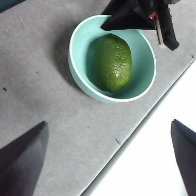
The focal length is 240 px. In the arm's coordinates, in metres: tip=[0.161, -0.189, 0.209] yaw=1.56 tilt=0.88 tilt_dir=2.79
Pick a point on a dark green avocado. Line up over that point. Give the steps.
Dark green avocado: at (112, 62)
Going straight down, the gripper lands at: (50, 160)
Gap right in the image ≈ 0.058 m
Gap up in the image ≈ 0.117 m
Image right, in the arm's axes = (cos(yaw), sin(yaw)) = (cos(1.56), sin(1.56)) = (0.011, 1.000)
Image up, in the arm's axes = (-sin(yaw), cos(yaw)) = (-1.000, 0.011)
Move = gap right × image right + gap up × image up = 0.058 × (0.011, 1.000) + 0.117 × (-1.000, 0.011) = (-0.116, 0.059) m
New position = tip + move = (0.161, -0.189) + (-0.116, 0.059) = (0.045, -0.130) m
Distance to move = √((-0.116)² + 0.059²) = 0.130 m
Lined up already (within 0.02 m)? 0.130 ≥ 0.02, so no
